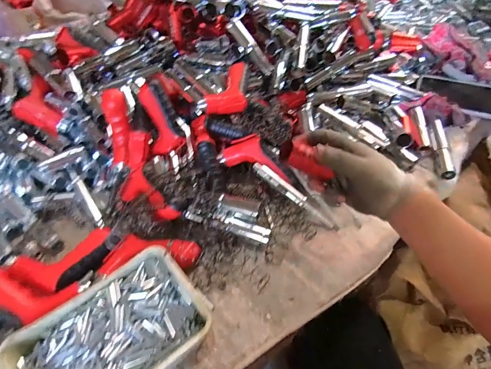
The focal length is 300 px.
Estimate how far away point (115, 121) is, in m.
0.489
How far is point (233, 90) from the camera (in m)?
0.529
